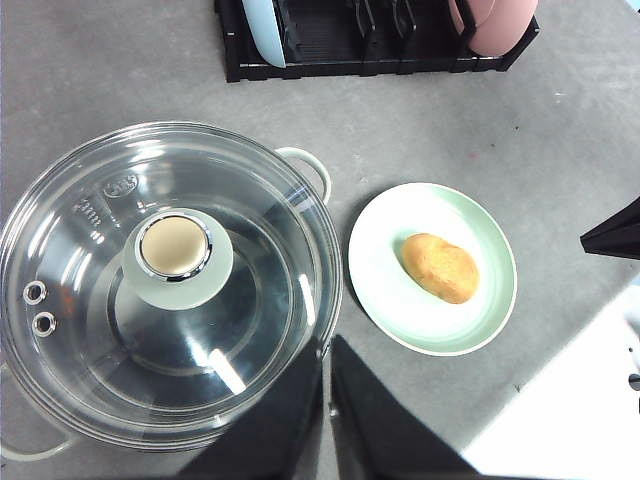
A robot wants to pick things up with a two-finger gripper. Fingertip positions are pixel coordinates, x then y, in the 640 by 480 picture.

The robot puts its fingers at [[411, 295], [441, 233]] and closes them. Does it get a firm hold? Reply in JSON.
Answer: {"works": true}

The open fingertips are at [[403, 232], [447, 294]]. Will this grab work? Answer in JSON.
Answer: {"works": false, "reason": "finger_hits_object"}

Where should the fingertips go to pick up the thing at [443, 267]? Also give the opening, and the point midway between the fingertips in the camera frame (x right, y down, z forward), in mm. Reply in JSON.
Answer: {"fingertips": [[431, 308], [441, 235]], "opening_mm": 89, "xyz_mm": [118, 36, 519]}

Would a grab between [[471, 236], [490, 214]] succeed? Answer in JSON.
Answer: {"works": true}

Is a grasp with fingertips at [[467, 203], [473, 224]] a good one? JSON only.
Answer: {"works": false, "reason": "slips"}

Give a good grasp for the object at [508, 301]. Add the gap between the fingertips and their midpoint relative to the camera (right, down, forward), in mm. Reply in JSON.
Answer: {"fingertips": [[460, 228], [485, 206]], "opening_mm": 51, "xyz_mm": [177, -28, 575]}

